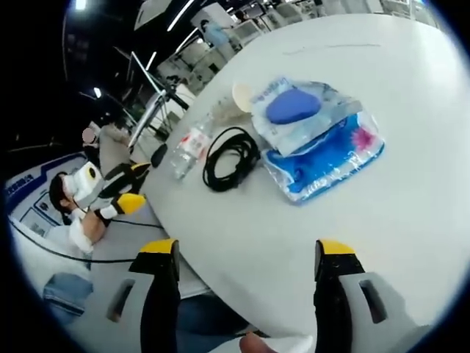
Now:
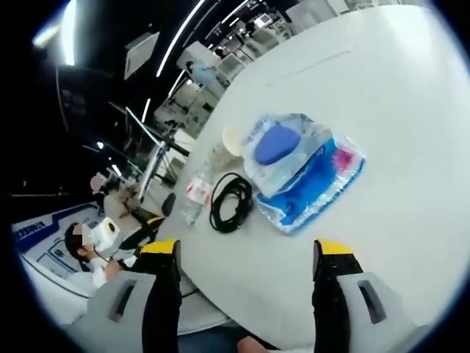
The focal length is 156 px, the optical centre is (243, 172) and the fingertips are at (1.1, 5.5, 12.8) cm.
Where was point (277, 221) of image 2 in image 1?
[285, 186]
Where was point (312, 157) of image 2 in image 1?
[334, 126]
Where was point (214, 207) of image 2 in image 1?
[209, 161]
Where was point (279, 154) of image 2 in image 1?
[295, 116]
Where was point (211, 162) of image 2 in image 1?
[214, 114]
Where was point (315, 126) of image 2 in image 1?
[342, 96]
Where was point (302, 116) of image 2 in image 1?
[325, 86]
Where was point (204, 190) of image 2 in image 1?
[201, 142]
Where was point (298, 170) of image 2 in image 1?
[318, 135]
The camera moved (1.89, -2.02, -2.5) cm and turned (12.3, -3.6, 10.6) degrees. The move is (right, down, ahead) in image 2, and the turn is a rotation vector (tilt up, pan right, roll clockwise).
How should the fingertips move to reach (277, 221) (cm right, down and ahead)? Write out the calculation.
Match in image 1: (285, 186)
Lens distortion: small
With the camera's turn undone = (285, 186) rotated by (-12.3, 3.6, -10.6) degrees = (303, 212)
Shift in x = 303 - 277 = 26 px
Pixels from centre = 303 - 243 = 60 px
Depth = (focal length * move right - pixels from centre * move ahead) / shift = (156 * 1.89 - 60 * (-2.5)) / 26 = (294.84 - (-150)) / 26 = 444.84 / 26 = 17.1 cm
Right of the camera: about 4.0 cm
Down from the camera: about 5.8 cm
Offset = (right, down, depth) - fingertips = (4.0, 5.8, 17.1) - (1.1, 5.5, 12.8) = (2.9, 0.3, 4.3) cm
Between the fingers? no
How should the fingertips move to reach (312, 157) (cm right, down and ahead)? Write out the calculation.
Match in image 1: (334, 126)
Lens distortion: too large to triangulate
Depth by eye: about 17.5 cm
Right of the camera: about 8.4 cm
Down from the camera: about -1.7 cm
Offset = (right, down, depth) - fingertips = (8.4, -1.7, 17.5) - (1.1, 5.5, 12.8) = (7.3, -7.2, 4.7) cm
Between the fingers? no
